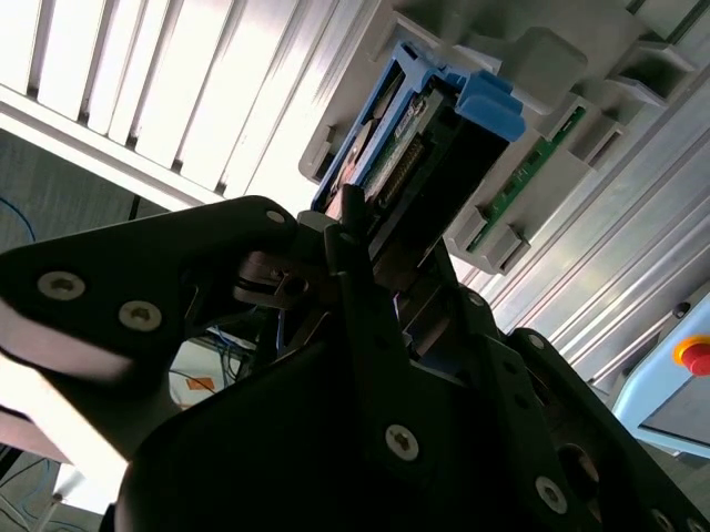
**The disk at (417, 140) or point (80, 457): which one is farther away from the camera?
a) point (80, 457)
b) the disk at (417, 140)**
b)

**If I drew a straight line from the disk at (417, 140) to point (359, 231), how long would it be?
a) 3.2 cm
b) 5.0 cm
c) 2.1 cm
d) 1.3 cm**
a)

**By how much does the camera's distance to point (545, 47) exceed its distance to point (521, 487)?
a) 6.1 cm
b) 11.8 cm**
b)

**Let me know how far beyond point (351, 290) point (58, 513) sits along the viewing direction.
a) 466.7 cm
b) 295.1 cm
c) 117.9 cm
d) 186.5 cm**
d)

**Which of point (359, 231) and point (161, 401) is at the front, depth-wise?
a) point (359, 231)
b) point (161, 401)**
b)

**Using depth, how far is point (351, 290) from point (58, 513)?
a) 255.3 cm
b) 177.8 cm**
a)

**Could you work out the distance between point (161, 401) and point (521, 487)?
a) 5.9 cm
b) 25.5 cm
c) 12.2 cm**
a)

